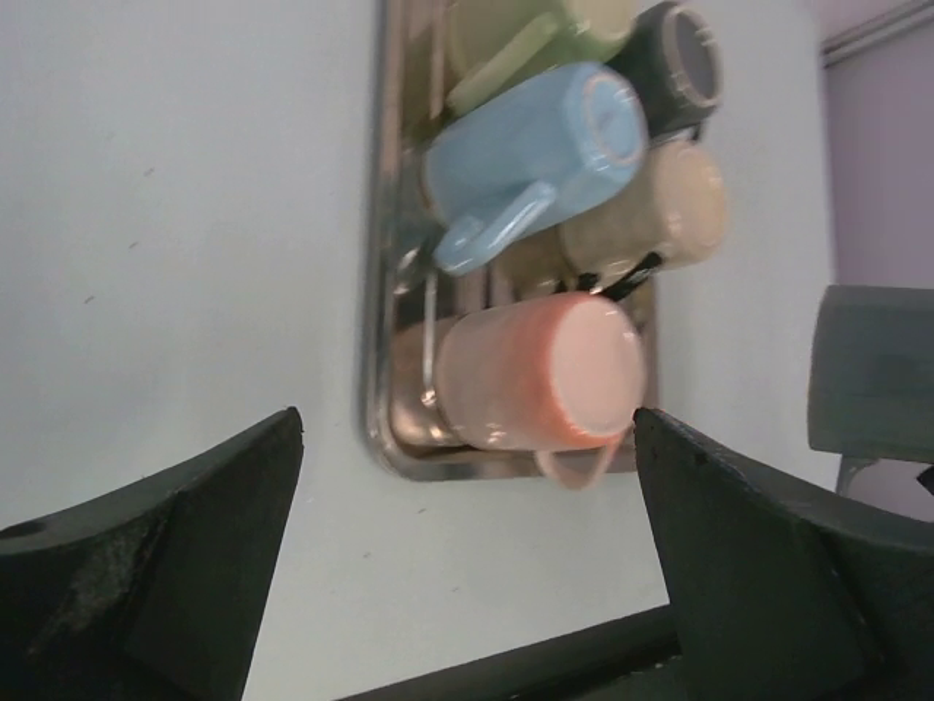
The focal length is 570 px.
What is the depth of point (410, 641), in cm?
31.5
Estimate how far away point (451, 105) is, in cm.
35.9
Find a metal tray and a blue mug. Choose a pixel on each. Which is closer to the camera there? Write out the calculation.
Metal tray: at (413, 303), depth ≈ 33.4 cm
Blue mug: at (546, 152), depth ≈ 28.0 cm
Comparison: 28.0 < 33.4
Closer to the camera: blue mug
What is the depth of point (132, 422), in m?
0.24
